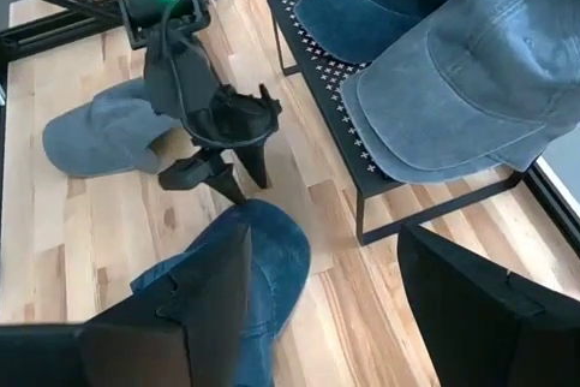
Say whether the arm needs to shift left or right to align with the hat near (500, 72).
Right
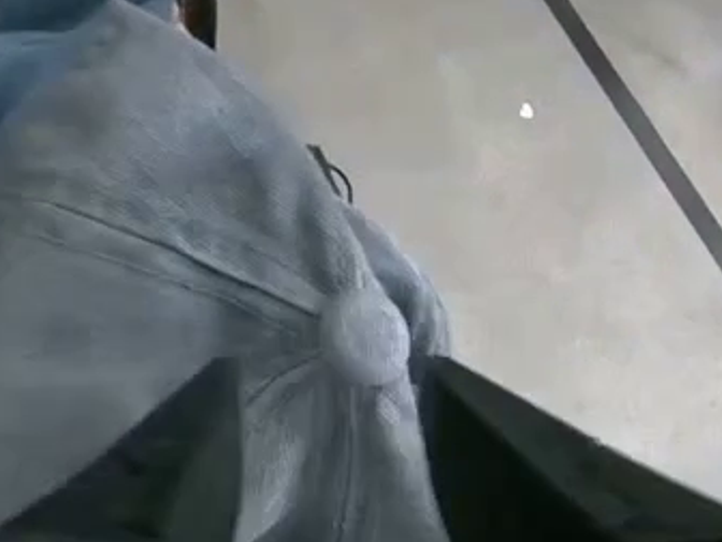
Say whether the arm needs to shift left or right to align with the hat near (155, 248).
Left
